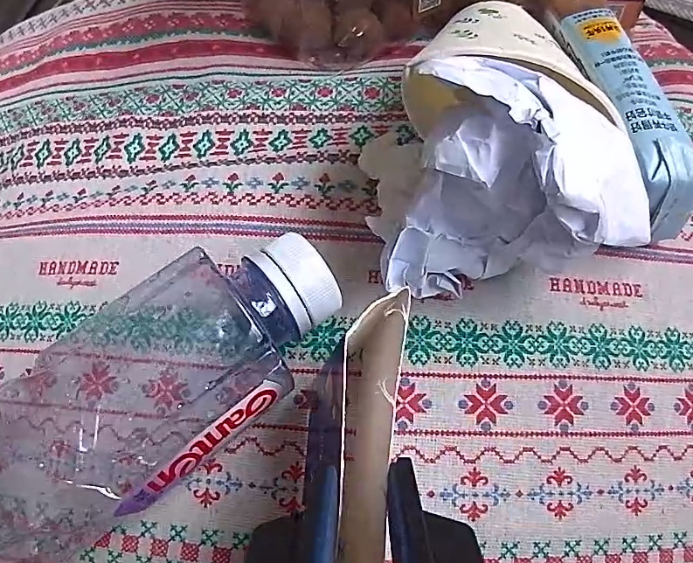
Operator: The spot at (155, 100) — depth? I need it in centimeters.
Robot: 25.1cm or so.
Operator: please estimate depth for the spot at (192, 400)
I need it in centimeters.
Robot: Approximately 14.4cm.
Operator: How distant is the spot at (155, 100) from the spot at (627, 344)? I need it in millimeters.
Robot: 243mm or so.
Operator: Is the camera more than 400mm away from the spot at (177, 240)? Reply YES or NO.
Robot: NO.
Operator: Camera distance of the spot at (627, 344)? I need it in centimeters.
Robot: Its depth is about 18.7cm.
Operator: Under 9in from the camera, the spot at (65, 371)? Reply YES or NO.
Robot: YES.
